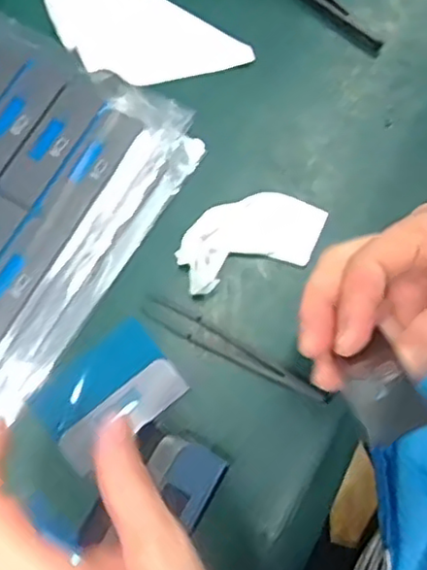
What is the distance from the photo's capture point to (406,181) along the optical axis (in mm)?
368

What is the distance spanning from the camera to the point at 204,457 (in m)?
0.32

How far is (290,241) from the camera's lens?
1.172 ft

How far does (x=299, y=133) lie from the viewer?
0.37 meters

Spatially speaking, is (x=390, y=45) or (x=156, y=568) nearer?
(x=156, y=568)

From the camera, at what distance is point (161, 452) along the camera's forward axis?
0.32m

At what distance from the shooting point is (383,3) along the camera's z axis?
1.278ft

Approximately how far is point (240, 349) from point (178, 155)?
4.58 inches

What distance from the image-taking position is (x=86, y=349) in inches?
13.78

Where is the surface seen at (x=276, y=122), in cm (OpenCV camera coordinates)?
(3.8, -9.8, 37.5)

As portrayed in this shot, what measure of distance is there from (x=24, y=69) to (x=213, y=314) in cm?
17.9

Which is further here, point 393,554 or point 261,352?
point 393,554

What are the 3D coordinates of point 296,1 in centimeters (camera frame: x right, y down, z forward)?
(5.2, -17.7, 38.3)

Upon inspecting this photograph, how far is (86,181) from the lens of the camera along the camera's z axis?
1.147 feet

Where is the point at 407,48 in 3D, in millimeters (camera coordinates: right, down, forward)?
(122, -149, 383)

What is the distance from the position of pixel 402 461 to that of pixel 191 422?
7.52 inches

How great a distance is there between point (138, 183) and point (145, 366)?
10.2cm

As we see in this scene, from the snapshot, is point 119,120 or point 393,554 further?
point 393,554

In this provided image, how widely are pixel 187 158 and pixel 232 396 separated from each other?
5.39 inches

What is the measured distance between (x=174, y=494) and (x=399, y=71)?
0.28 m

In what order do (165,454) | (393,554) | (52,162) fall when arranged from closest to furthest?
1. (165,454)
2. (52,162)
3. (393,554)

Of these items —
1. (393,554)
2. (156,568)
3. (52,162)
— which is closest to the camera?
(156,568)

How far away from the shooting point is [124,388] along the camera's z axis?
34.9 cm
